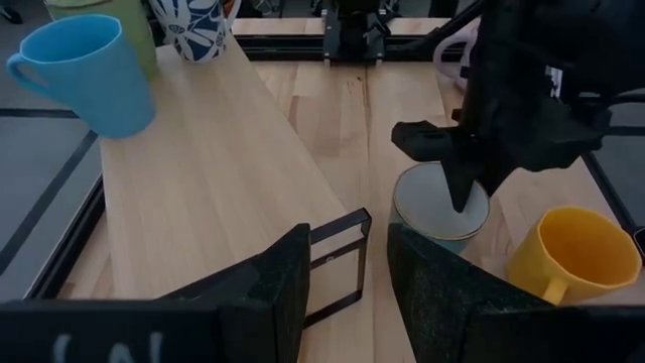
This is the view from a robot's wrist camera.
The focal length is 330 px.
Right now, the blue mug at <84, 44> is 15 in from the gripper tips.
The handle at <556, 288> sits 11 in from the gripper's fingertips.
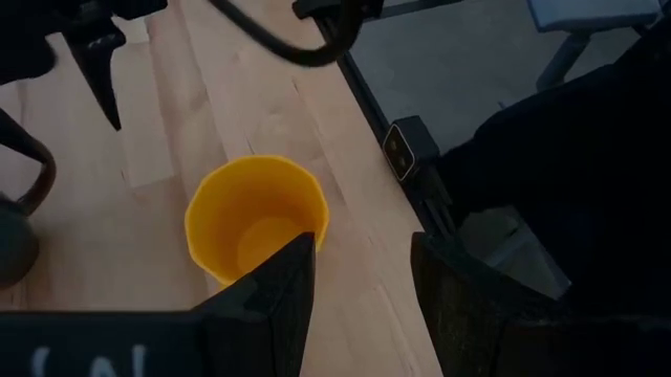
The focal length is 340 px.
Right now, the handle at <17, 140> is 10 in from the gripper tips.
